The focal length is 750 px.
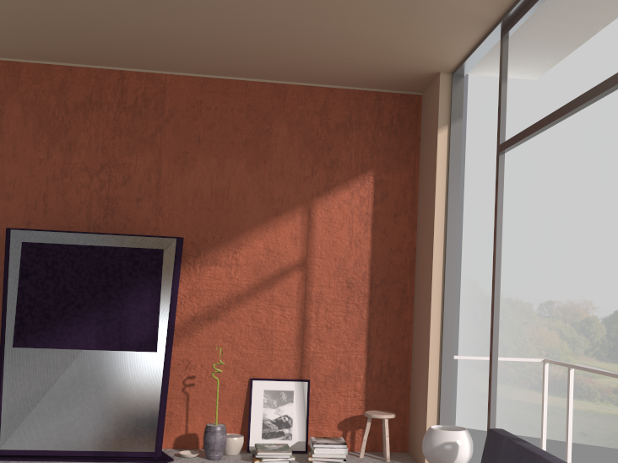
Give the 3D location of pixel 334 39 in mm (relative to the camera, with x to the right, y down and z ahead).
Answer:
(172, -1261, 4964)

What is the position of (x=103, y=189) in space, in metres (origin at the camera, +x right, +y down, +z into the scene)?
(-1.56, -0.32, 5.82)

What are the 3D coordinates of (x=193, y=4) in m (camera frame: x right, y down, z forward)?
(-0.68, -1.34, 4.54)

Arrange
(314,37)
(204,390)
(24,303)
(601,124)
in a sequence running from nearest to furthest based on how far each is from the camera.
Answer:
(314,37) < (24,303) < (204,390) < (601,124)

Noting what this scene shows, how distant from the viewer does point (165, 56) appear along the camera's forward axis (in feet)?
18.3

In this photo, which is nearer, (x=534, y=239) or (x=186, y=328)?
(x=186, y=328)

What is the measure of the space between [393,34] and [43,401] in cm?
340

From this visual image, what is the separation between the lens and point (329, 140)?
599 cm

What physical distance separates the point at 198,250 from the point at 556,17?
3.07m

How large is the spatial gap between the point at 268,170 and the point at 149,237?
1090mm

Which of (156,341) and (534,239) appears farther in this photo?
(534,239)

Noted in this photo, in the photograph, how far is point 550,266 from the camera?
21722 millimetres

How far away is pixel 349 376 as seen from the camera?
5834 millimetres

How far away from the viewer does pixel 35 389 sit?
5.21 m

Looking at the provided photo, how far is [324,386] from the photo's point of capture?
229 inches

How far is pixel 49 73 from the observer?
5864 mm

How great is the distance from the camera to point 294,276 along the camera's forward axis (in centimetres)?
587

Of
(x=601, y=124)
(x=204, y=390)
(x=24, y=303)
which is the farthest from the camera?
(x=601, y=124)

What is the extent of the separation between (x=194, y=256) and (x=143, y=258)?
52 centimetres

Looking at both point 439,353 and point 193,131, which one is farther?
point 193,131

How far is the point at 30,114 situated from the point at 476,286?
1883 cm

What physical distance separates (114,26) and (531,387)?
19350mm

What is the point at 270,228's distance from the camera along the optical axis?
5890mm
